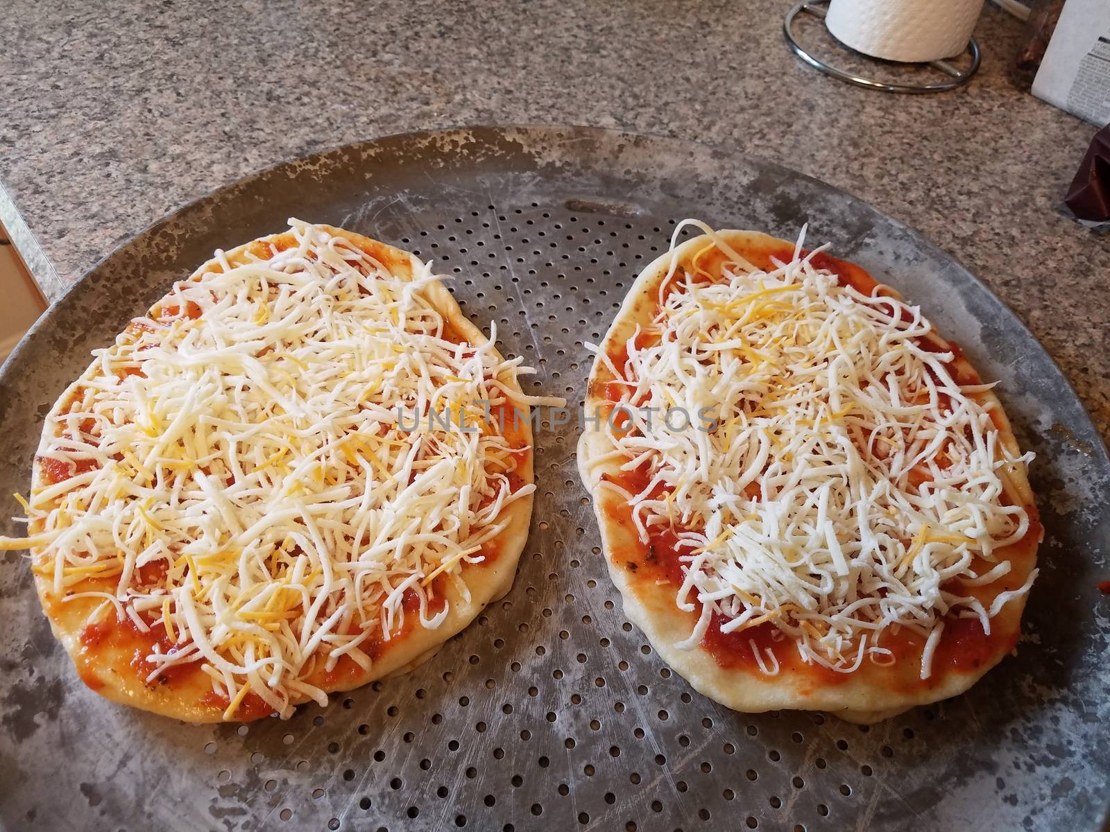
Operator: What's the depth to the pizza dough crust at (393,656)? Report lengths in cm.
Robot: 29.3
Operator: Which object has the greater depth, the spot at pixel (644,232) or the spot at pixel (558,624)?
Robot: spot at pixel (644,232)
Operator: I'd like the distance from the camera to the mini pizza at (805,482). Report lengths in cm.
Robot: 31.1
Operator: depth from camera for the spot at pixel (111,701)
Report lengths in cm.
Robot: 28.5
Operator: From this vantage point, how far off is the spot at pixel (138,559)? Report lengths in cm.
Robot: 29.4
